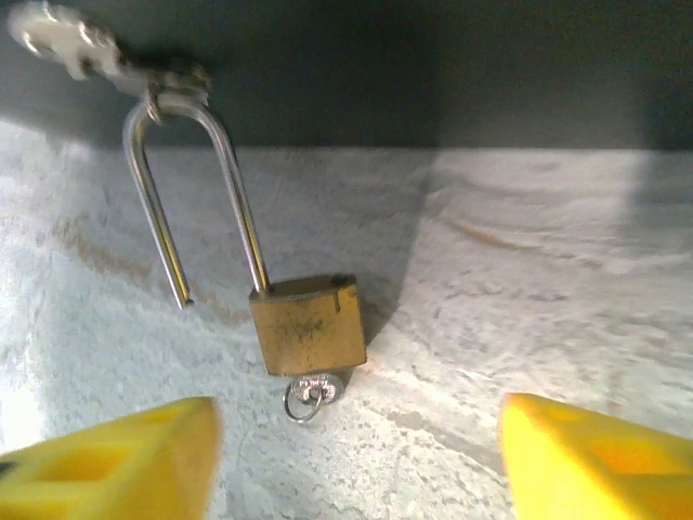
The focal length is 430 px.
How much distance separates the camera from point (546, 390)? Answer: Looks like 10.8 centimeters.
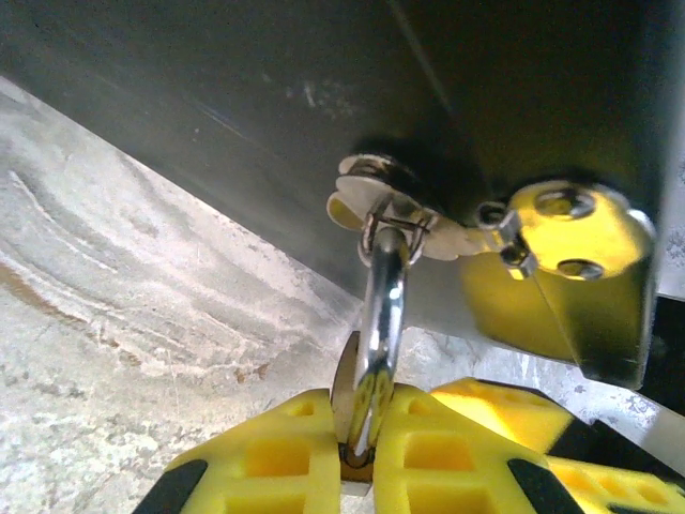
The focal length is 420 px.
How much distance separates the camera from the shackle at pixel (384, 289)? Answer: Looks like 6.3 centimeters.
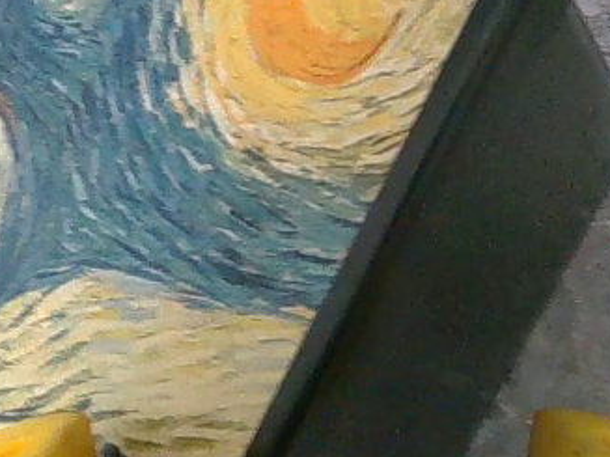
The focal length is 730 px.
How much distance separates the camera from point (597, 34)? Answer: Looks like 15.3 centimeters.
